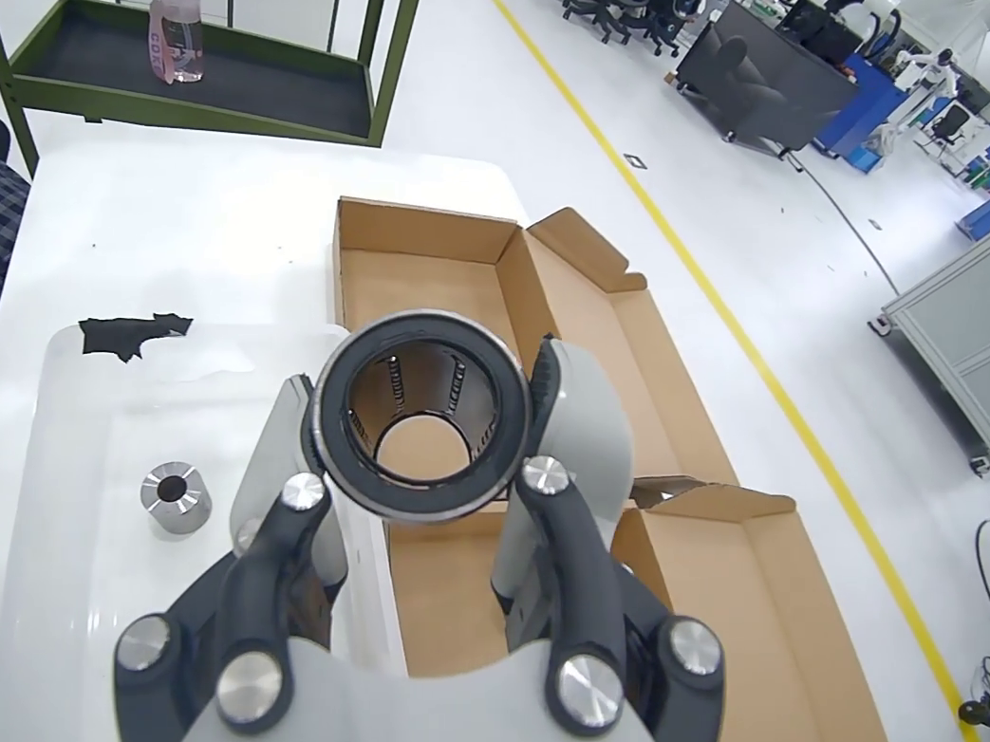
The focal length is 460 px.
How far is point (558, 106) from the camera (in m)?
2.374
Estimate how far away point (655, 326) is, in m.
0.628
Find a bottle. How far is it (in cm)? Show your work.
Location: (175, 17)
Endpoints: (150, 16), (200, 17)
Apparent span = sqrt((200 - 150)^2 + (17 - 16)^2) = 50 px
True span: about 9.1 cm
Depth = focal length * true span / apparent span = 460 * 9.1 / 50 = 83.7 cm
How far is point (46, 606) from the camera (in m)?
0.253
